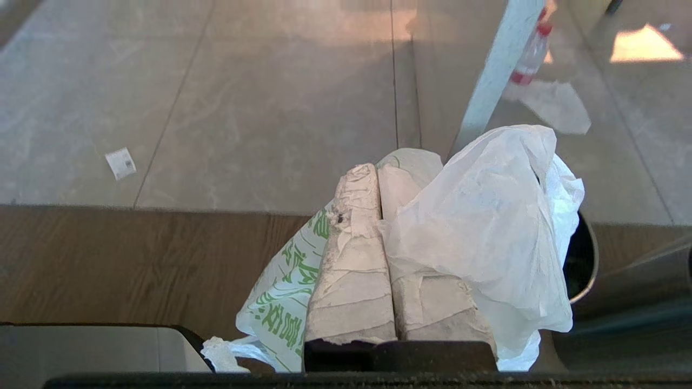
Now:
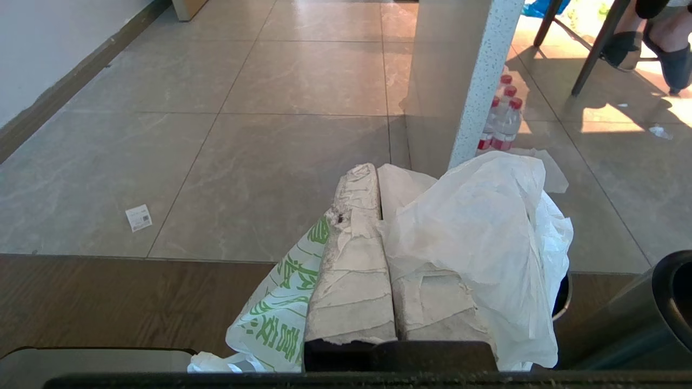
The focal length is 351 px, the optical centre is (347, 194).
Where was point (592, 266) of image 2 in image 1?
[607, 216]
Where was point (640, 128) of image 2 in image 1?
[679, 56]
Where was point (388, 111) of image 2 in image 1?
[393, 35]
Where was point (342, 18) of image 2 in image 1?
out of view
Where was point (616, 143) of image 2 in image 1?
[650, 74]
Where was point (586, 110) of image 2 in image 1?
[619, 36]
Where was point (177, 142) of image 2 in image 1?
[156, 74]
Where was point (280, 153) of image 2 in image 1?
[272, 87]
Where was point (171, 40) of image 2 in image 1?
out of view
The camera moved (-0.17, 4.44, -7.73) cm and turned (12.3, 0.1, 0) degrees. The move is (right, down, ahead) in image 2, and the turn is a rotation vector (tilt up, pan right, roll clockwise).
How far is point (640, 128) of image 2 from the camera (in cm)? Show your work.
Match in image 1: (679, 56)
Lens distortion: small
With the camera's turn undone = (679, 56) rotated by (-12.3, -0.1, 0) degrees = (659, 138)
Disparity in x = 659 − 640 = 19 px
Pixels from centre = 659 − 347 = 312 px
Depth = (focal length × move right − pixels from centre × move ahead) / disparity = (351 × (-0.17) − 312 × (-7.73)) / 19 = (-59.67 − (-2411.76)) / 19 = 2352.09 / 19 = 123.8 cm
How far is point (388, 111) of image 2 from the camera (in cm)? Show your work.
Match in image 1: (393, 35)
Lens distortion: small
With the camera's turn undone = (393, 35) rotated by (-12.3, -0.1, 0) degrees = (389, 119)
Disparity in y = 119 − 111 = 8 px, too small to triangulate
Estimated depth ≈ 126.6 cm
